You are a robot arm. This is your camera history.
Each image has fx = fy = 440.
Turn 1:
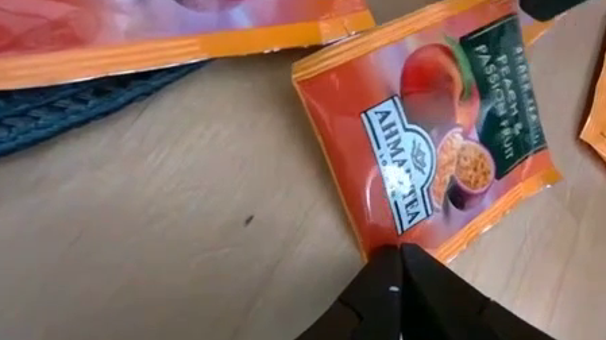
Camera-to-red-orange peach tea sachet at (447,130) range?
It's about 10.3 centimeters away.

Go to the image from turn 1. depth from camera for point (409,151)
Its depth is about 9.8 centimeters.

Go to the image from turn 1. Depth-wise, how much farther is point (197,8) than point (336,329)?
Roughly 2.0 centimeters.

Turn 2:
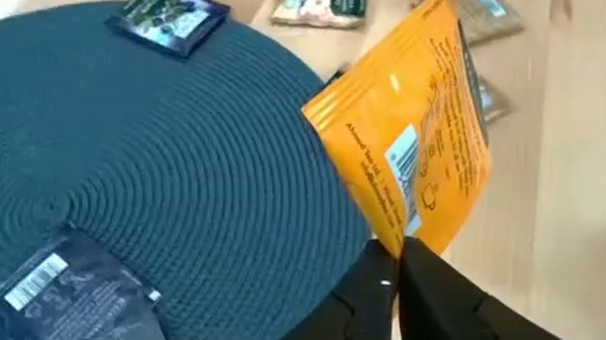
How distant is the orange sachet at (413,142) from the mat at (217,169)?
Estimated: 20.4 centimeters.

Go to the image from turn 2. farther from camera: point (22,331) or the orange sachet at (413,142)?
Point (22,331) is the farther one.

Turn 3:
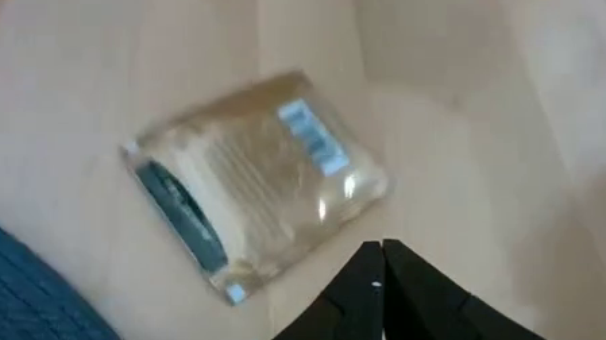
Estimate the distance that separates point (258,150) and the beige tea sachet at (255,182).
Around 1.4 centimeters, point to point.

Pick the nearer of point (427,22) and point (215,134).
Point (215,134), I think.

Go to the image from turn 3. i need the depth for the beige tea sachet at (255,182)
16.1 centimeters, roughly.

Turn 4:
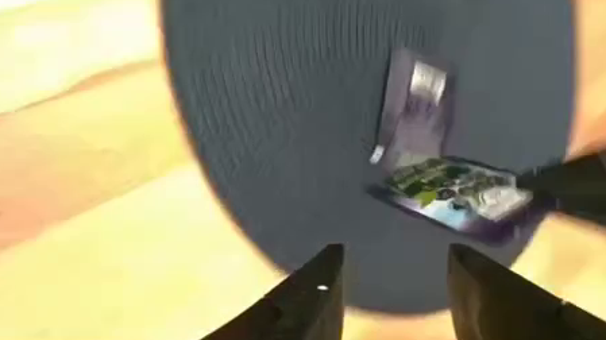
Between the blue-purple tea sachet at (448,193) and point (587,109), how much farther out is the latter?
Estimated 22.3 centimeters.

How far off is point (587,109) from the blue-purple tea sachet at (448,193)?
Just about 32.4 centimeters.

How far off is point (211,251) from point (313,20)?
Somewhere around 13.8 centimeters.

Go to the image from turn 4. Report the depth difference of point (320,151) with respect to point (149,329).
Roughly 4.5 centimeters.

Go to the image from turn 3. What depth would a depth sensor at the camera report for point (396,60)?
Its depth is about 20.9 centimeters.

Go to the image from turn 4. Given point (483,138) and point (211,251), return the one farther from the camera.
Point (483,138) is further away.

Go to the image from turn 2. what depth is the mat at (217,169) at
It's roughly 28.6 centimeters from the lens.

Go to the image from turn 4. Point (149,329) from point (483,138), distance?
26.9 centimeters

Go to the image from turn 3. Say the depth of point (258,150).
It's 16.8 centimeters away.

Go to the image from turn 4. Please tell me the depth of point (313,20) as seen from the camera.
Roughly 25.0 centimeters from the viewpoint.

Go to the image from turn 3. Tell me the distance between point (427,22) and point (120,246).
About 18.2 centimeters.

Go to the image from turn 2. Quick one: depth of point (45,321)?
23.3 centimeters or so.

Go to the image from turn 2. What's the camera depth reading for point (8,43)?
Approximately 36.0 centimeters.

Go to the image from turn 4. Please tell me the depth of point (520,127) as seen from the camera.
It's roughly 36.1 centimeters from the lens.

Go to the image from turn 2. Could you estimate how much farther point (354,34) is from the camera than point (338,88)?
27.0 centimeters farther.

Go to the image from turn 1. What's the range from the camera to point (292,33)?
About 8.7 centimeters.

